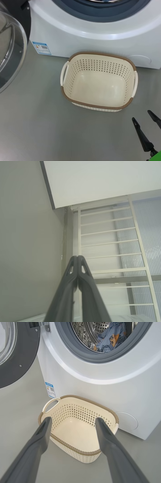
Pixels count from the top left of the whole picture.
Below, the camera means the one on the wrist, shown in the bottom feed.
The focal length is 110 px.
I need to know which is nearer the camera, the steel drum at pixel [88, 331] or the surface at [50, 473].
=> the surface at [50, 473]
How much distance separates the camera from the clothes at pixel [108, 337]? I need it in millimeters.
=> 421 mm
What depth does the camera see the surface at [120, 358] at? I need it in millimeters.
=> 345 mm
What's the camera's distance to the surface at [65, 360]? I need it in millimeters.
=> 461 mm
Would the surface at [83, 419] be farther from the viewpoint than the surface at [152, 355]?
=> yep
Tell me how far it is between the steel drum at pixel [88, 331] and the clothes at pixel [108, 337]. I need it in millimeters.
=> 247 mm
Measure the surface at [152, 355] to the surface at [65, 360], straight line. I need it in millimeters.
=> 306 mm
dist the surface at [83, 419] to the surface at [50, 473]? I need it in millimeters.
=> 268 mm
